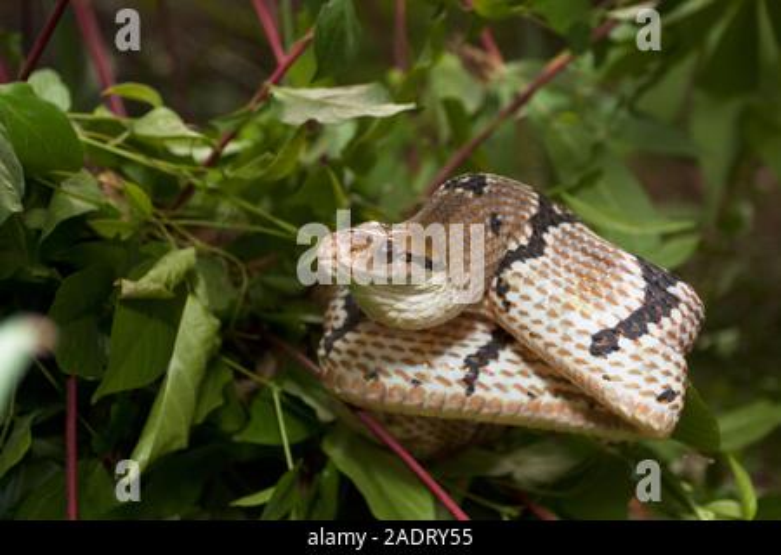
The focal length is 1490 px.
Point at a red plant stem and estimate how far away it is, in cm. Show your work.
Pixel: (379, 434)
Edge pixels: (266, 335), (467, 519)
Apparent size = √((467 − 266)² + (519 − 335)²) = 273 px
Actual size ≈ 8.1 cm
Distance = focal length × actual size ÷ apparent size = 1490 × 8.1 ÷ 273 = 44.2 cm
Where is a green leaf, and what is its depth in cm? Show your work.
Pixel: (179, 385)
Edge pixels: (144, 467), (205, 309)
Apparent size = √((205 − 144)² + (467 − 309)²) = 169 px
Actual size ≈ 4.8 cm
Distance = focal length × actual size ÷ apparent size = 1490 × 4.8 ÷ 169 = 42.3 cm
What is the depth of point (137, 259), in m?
0.436
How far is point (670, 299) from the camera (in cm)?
41.8
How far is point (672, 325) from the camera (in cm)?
41.6
